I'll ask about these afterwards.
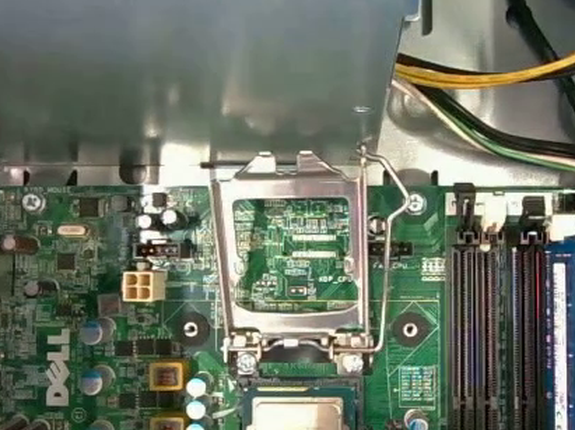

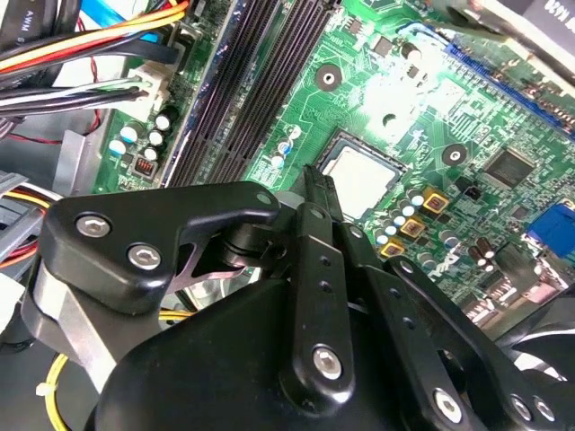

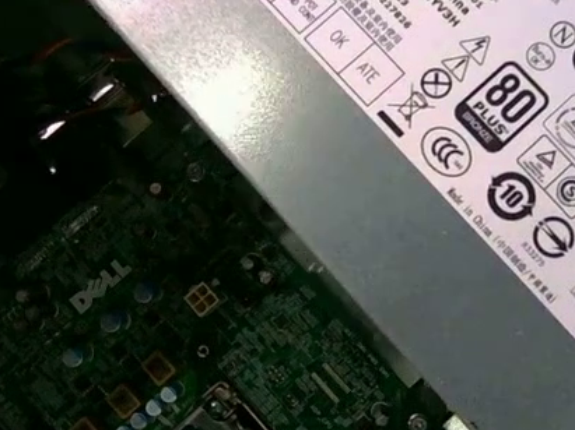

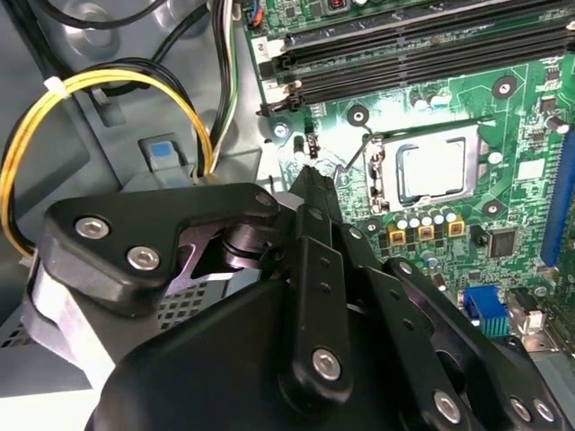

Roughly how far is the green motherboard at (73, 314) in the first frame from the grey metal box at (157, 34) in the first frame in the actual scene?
around 5.6 inches
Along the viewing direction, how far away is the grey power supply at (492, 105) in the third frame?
around 3.1 inches
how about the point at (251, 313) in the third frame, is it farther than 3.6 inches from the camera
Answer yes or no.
yes
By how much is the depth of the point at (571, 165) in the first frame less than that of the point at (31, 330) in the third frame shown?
1.9 inches
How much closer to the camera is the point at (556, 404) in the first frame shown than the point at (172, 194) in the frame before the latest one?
2.6 inches
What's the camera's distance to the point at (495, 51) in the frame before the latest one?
around 3.1 inches
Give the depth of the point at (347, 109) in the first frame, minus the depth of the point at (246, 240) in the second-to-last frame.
-3.9 inches
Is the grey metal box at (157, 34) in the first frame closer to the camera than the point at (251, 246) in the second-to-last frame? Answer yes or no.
yes
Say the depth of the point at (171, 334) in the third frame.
around 8.7 inches
